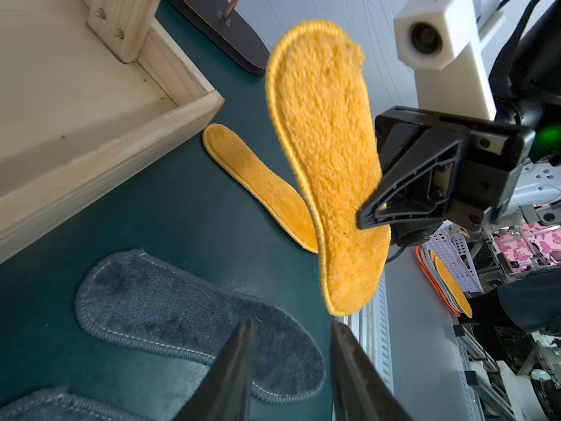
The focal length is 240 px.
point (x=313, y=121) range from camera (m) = 0.115
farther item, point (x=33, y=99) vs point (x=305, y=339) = point (x=305, y=339)
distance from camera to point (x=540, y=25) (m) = 0.154
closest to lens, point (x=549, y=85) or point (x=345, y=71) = point (x=345, y=71)
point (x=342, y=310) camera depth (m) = 0.170
